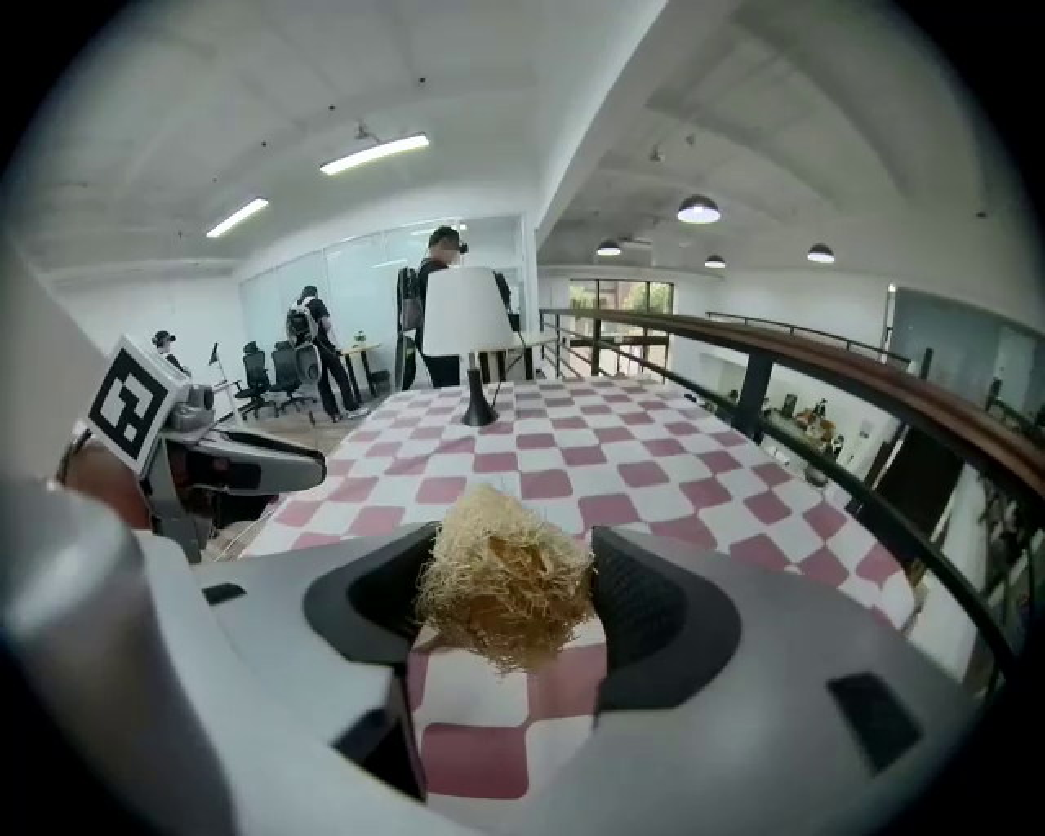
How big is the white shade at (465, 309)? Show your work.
Physical size: about 16.5 cm
Opposite edges: (425, 315), (503, 305)
Apparent size = sqrt((503 - 425)^2 + (315 - 305)^2) = 79 px
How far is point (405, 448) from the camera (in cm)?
53.6
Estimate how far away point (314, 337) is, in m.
2.12
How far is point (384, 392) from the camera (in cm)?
363.2
